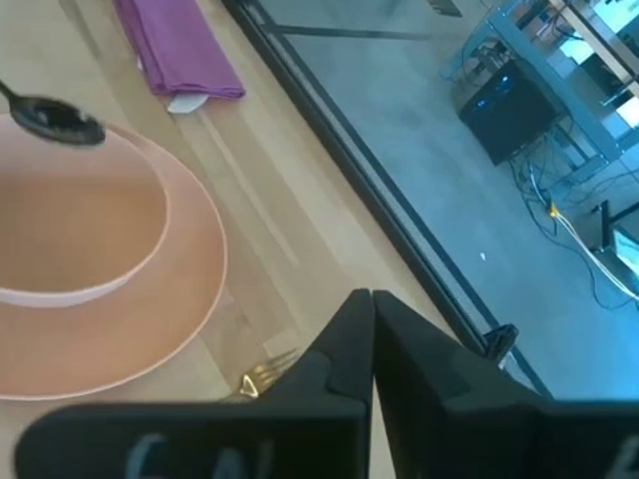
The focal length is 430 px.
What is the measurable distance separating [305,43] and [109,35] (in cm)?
197.4

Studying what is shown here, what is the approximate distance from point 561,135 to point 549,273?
111.5 cm

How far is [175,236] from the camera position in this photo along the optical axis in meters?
0.427

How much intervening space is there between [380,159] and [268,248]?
1669 mm

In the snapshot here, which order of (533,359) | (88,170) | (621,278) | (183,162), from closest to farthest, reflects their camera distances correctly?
1. (88,170)
2. (183,162)
3. (533,359)
4. (621,278)

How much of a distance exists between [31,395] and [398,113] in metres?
2.306

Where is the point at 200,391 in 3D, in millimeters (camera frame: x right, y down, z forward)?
(-100, 129, 369)

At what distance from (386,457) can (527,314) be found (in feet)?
5.966

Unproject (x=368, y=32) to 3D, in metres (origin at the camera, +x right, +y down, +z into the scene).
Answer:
(0.312, -1.317, 2.718)

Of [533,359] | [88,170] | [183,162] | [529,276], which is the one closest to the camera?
[88,170]

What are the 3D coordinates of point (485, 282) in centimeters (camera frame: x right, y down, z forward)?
(76.7, 20.0, 195.7)

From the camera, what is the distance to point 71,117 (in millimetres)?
284

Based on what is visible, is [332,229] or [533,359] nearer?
[332,229]

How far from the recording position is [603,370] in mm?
2044

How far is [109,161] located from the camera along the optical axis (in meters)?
0.373

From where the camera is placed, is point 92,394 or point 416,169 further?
point 416,169

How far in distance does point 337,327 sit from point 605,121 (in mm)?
2765

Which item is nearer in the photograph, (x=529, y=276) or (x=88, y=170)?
(x=88, y=170)

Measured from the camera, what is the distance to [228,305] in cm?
42.2

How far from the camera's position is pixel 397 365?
80 millimetres

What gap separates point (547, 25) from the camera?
2489 mm

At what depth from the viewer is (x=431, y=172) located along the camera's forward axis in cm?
221.1

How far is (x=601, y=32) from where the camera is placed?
7.510ft
